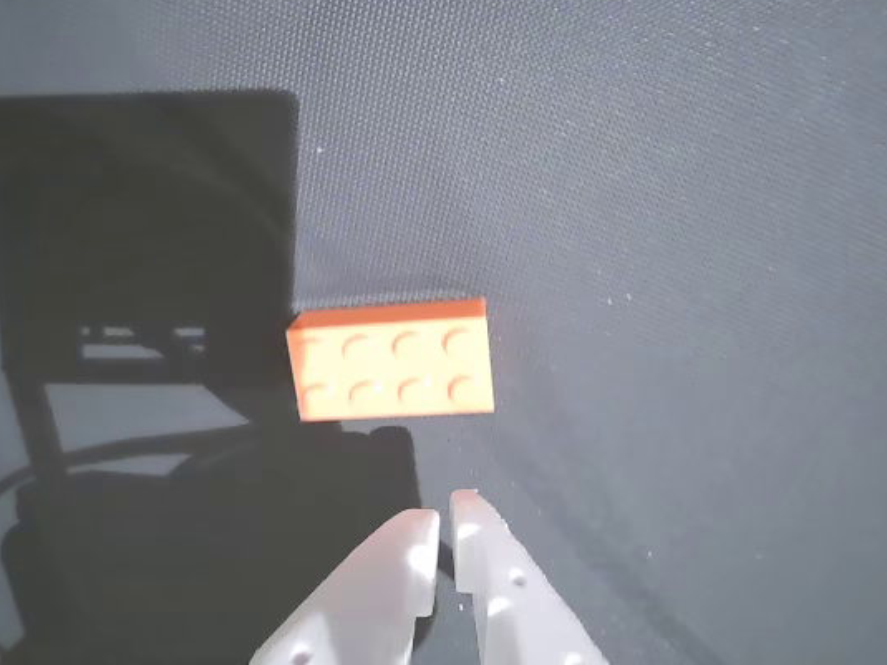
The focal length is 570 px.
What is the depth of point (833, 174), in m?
0.082
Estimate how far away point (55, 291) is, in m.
0.100
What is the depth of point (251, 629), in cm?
10.8
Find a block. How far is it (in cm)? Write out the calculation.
Location: (390, 362)
Edges: (292, 366), (489, 355)
Size in the image = sqrt((489 - 292)^2 + (366 - 355)^2) = 197 px
True size ≈ 2.9 cm
Distance from the camera = focal length * true size / size in the image = 570 * 2.9 / 197 = 8.4 cm
